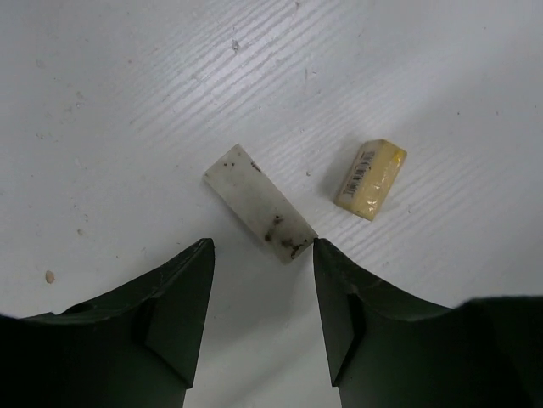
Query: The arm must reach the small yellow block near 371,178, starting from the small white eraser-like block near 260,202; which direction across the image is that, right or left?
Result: right
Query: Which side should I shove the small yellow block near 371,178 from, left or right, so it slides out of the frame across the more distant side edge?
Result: right
